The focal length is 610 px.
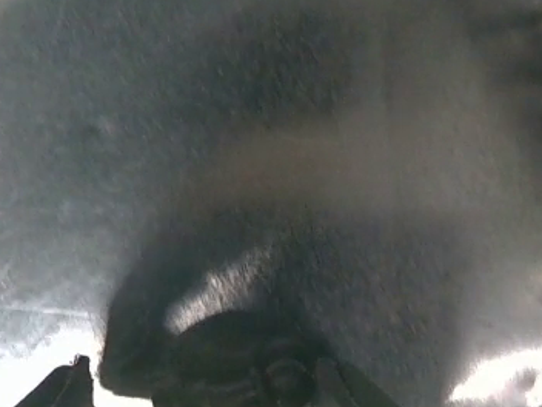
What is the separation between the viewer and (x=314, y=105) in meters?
0.092

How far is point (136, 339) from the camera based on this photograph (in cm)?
10.0

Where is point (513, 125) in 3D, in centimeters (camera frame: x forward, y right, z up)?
(9.2, 3.5, 1.1)

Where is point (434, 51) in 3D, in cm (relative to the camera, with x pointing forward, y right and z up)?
(9.0, 2.3, 2.2)

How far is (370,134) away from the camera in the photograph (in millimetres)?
93

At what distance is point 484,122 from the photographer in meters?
0.092

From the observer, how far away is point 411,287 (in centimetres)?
9.8

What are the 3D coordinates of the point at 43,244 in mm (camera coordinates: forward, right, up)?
(96, -38, -7)

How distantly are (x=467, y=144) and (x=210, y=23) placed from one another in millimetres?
42

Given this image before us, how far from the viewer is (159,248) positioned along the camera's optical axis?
96 mm

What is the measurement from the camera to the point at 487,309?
0.098 m

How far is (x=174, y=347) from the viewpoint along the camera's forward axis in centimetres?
10.0

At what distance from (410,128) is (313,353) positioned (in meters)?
0.039

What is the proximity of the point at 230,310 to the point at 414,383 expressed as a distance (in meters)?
0.032

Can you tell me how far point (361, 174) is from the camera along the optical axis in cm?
9.4

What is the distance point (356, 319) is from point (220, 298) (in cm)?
2.2

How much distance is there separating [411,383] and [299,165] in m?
0.040

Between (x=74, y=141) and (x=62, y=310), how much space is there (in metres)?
0.029
